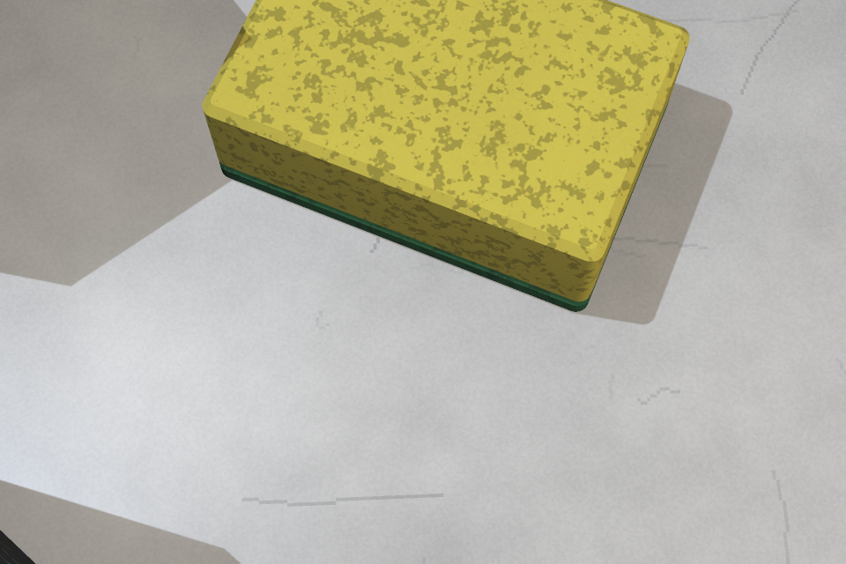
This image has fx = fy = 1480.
- viewer distance to the sponge seen at x=453, y=124 (mm): 315
- depth reading for the spot at x=278, y=538 (mm): 320
- depth of the spot at x=427, y=246 (mm): 337
- 3D dist the sponge seen at x=453, y=124 to the spot at x=427, y=246 (mm): 34
- distance camera to the spot at x=648, y=87 (mm): 318
- spatial distance the spot at x=195, y=468 to the spot at x=303, y=101 (mm): 84
- distance between the spot at x=648, y=87 and the spot at x=644, y=47 (mm): 10
- straight-line distance the spot at x=278, y=538 to the spot at x=464, y=167 (mm): 89
